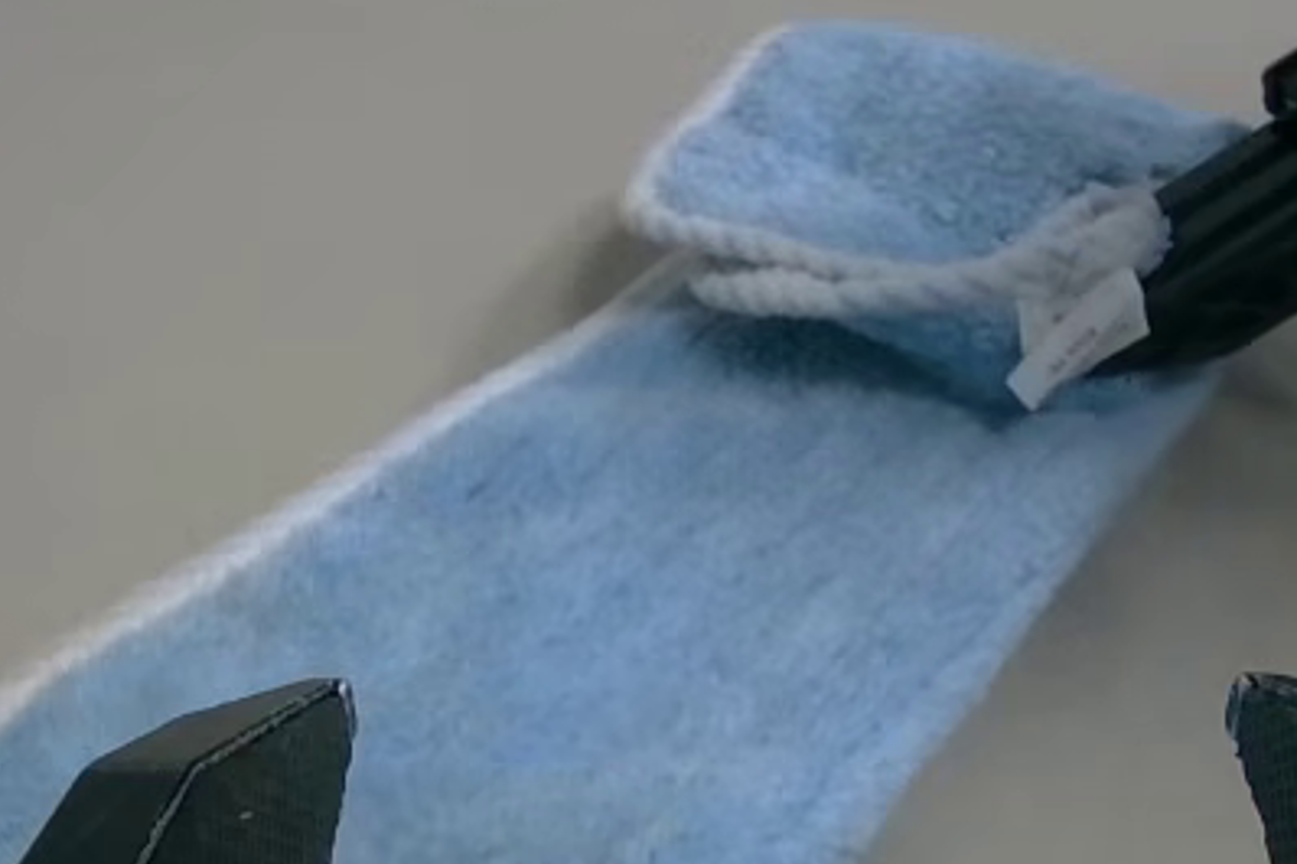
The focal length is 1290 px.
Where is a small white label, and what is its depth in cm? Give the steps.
Location: (1109, 314)
Edge pixels: (1021, 362), (1140, 282)
Apparent span = √((1140 − 1021)² + (362 − 282)²) = 143 px
Actual span ≈ 2.5 cm
Distance = focal length × actual span / apparent span = 1290 × 2.5 / 143 = 22.6 cm
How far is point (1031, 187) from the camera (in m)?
0.267
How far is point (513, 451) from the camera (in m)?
0.219
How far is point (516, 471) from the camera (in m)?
0.213
